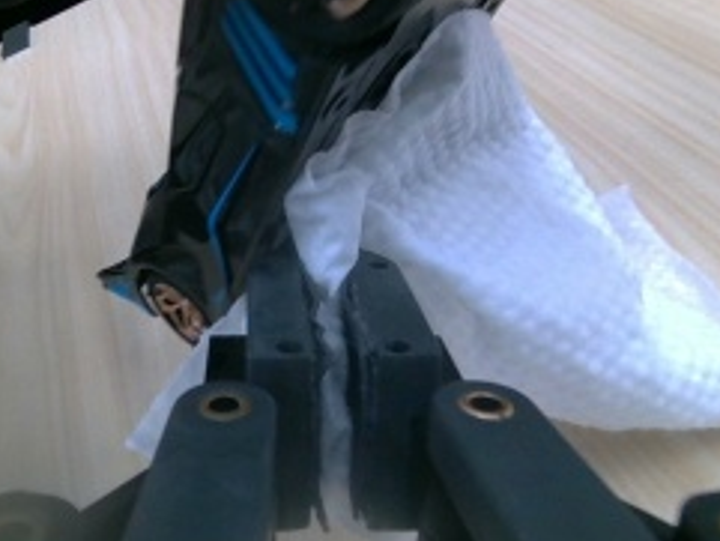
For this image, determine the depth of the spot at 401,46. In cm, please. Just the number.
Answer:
8.2
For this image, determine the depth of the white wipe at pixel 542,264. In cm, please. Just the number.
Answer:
12.1
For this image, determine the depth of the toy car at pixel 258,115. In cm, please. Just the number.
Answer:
8.0
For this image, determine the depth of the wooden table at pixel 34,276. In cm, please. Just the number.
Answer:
24.1
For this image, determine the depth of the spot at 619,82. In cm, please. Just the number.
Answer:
23.2
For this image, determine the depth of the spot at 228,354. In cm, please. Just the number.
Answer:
8.2
